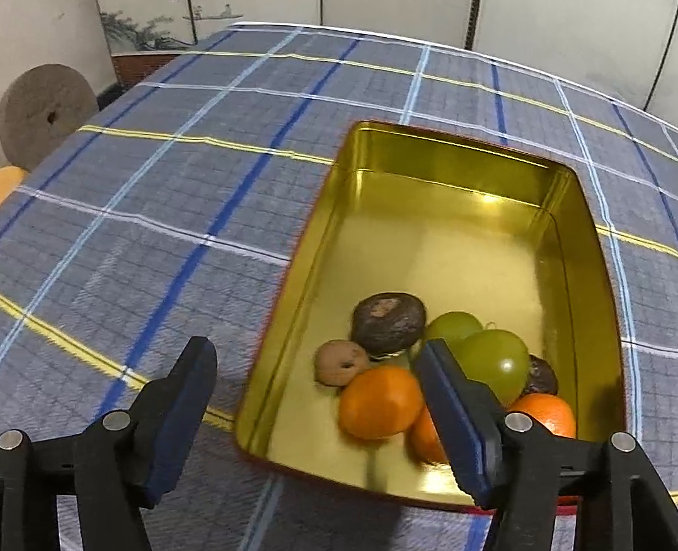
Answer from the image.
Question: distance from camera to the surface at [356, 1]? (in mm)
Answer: 867 millimetres

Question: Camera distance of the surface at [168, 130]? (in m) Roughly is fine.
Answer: 0.34 metres

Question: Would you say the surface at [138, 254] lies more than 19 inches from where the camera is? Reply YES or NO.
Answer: NO

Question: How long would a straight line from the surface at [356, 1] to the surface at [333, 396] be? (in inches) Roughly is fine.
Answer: 41 inches

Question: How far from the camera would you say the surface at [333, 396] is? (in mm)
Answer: 196 millimetres

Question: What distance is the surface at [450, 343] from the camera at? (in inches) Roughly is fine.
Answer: 7 inches

